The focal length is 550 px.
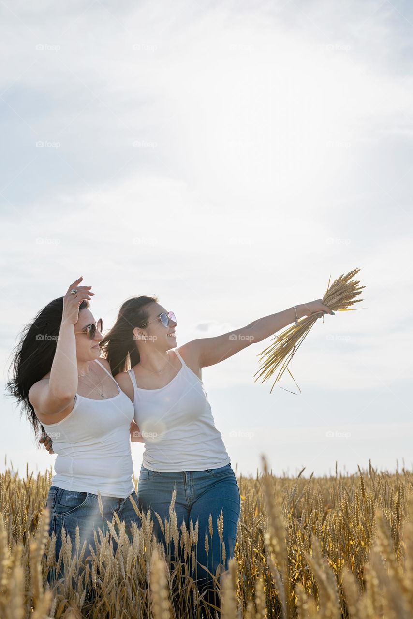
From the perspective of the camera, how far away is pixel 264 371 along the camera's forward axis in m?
4.54

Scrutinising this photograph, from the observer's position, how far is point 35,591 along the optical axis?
1061 millimetres

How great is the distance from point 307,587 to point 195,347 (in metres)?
1.77

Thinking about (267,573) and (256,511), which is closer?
(267,573)

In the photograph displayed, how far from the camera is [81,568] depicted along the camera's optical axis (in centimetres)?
255

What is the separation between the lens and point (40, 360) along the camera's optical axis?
3424mm

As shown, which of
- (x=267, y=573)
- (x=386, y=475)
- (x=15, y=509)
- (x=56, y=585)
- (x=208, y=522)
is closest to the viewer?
(x=56, y=585)

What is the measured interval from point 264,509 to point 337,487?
1335 mm

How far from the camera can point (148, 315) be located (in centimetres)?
393

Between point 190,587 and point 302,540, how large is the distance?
101 cm

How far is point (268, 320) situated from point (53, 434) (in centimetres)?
163

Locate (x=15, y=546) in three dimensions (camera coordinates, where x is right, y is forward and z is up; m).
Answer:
(-0.80, 2.32, -1.00)

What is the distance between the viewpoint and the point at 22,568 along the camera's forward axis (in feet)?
6.76

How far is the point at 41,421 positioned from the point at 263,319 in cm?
164

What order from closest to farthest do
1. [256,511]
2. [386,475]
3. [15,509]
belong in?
1. [15,509]
2. [256,511]
3. [386,475]

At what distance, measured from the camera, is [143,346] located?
3844 millimetres

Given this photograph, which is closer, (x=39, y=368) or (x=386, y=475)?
(x=39, y=368)

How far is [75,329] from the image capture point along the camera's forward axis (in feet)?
11.2

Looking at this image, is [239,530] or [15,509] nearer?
[239,530]

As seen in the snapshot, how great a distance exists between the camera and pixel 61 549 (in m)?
2.12

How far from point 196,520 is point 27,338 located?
1553mm

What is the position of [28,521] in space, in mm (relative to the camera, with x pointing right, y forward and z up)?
(-898, 2791, -1069)

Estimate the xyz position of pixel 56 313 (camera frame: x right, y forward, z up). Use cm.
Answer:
(-97, 359, -3)
